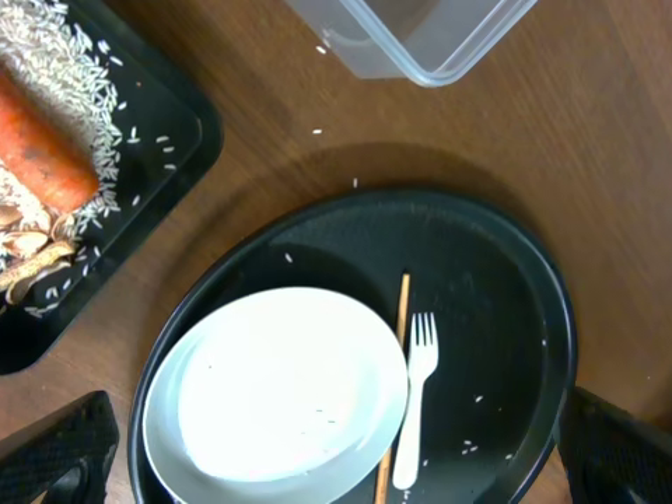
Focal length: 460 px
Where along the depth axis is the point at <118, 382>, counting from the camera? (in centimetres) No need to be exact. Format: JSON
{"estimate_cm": 30}
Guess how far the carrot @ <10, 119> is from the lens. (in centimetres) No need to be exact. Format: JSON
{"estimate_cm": 22}
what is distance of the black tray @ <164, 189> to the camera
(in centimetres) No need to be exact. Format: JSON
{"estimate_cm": 27}
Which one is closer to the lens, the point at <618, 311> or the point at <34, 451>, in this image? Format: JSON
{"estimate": "point at <34, 451>"}
